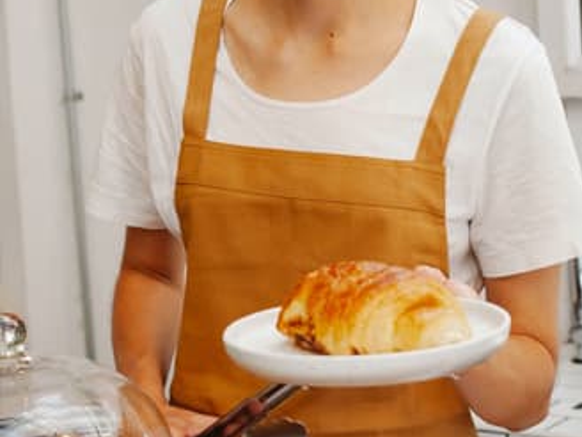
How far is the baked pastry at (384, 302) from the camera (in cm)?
105.9
